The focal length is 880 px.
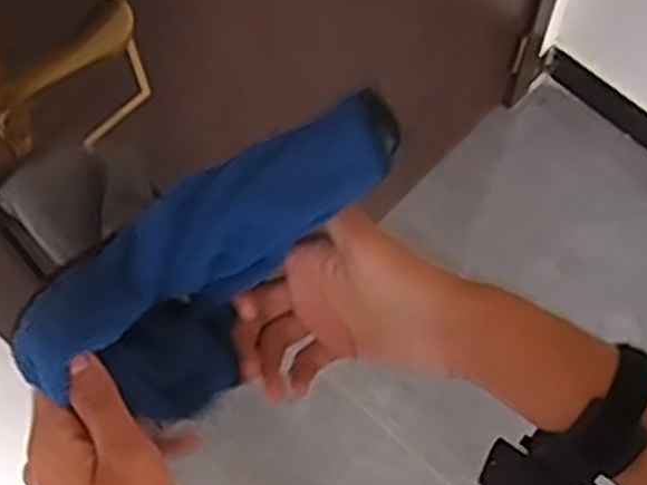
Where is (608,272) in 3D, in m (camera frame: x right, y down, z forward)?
(0.597, 0.063, 1.825)

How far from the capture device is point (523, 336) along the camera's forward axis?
441 millimetres

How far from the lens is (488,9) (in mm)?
1717

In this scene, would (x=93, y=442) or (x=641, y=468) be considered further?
(x=641, y=468)

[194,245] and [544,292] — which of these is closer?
[194,245]

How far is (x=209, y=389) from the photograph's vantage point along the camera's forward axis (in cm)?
44.5

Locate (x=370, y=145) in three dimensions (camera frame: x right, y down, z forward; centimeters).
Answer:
(2.2, -4.4, 41.0)

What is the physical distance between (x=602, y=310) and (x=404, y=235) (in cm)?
44.5

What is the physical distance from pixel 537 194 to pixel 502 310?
150.8 cm

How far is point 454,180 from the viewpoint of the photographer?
1.838m

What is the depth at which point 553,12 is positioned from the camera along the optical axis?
1.842 m

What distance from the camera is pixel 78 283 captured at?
42.0cm

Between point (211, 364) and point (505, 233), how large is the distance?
1.454 m

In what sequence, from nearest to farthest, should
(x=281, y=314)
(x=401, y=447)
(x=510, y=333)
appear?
(x=510, y=333) → (x=281, y=314) → (x=401, y=447)

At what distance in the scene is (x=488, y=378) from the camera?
1.492ft

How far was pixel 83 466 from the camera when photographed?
39.1 cm

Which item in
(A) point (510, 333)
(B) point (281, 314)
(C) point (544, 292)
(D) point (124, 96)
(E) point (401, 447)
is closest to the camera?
(A) point (510, 333)

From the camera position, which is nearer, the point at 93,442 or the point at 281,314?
the point at 93,442

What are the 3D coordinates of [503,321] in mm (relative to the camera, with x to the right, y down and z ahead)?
(91, 40, 440)

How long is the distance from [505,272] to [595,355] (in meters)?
1.376

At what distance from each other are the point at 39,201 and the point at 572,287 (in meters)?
1.463

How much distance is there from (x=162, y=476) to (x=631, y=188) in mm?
1717

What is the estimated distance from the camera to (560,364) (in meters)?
0.441
